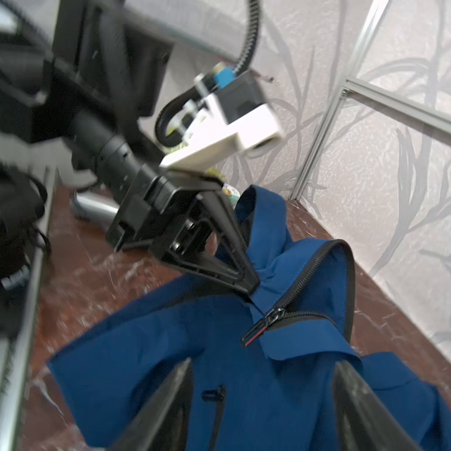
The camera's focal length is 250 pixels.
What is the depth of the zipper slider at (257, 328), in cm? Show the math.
Actual size: about 3.9 cm
Edge pixels: (241, 342), (283, 308)
Apparent size = sqrt((283 - 241)^2 + (342 - 308)^2) = 54 px
Distance = focal length * actual size / apparent size = 250 * 3.9 / 54 = 18.1 cm
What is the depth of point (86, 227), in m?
0.488
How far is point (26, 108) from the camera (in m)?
0.186
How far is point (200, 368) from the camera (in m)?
0.297
